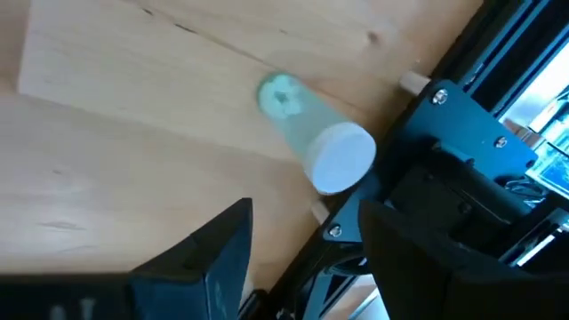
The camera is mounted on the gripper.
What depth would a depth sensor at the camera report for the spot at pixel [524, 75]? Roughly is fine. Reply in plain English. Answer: The spot at pixel [524, 75] sits about 19 centimeters away.
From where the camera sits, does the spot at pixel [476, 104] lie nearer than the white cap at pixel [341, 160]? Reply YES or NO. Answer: NO.
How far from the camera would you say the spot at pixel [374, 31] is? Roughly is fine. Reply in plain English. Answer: Around 15 centimeters.
